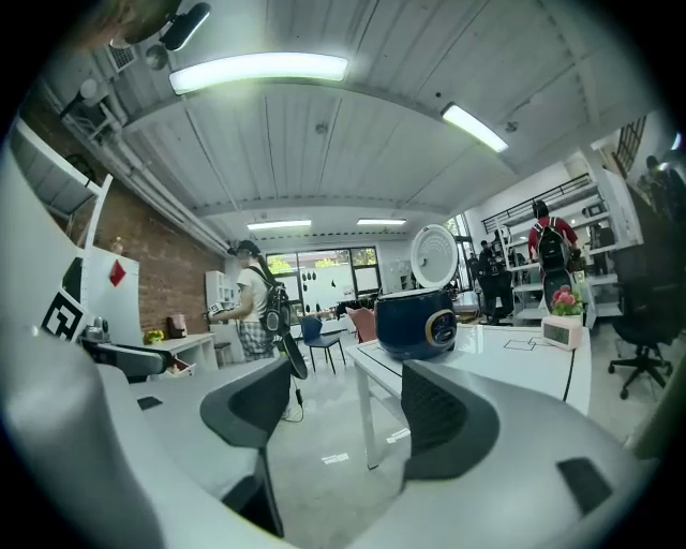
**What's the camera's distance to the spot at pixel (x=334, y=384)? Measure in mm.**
Along the camera's viewing axis, the spot at pixel (x=334, y=384) is 1750 millimetres out.

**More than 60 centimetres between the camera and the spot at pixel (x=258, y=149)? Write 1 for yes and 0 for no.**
1

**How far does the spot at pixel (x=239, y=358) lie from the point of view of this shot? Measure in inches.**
Along the camera's viewing axis, the spot at pixel (x=239, y=358) is 105 inches out.

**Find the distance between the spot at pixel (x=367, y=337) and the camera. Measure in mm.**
Seen from the camera, the spot at pixel (x=367, y=337) lies at a depth of 2018 millimetres.

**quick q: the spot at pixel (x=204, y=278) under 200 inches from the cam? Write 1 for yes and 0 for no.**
1

